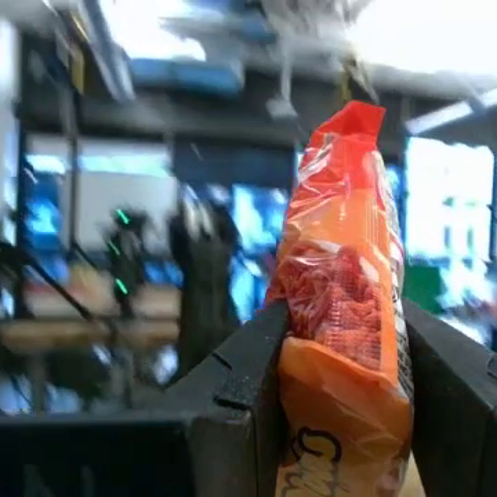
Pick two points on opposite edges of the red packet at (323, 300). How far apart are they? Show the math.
Physical size ≈ 2.9 cm
Edges: (266, 303), (400, 298)
Apparent size = √((400 − 266)² + (303 − 298)²) = 134 px
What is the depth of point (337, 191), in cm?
10.4
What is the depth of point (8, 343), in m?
1.558
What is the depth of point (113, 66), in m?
3.527
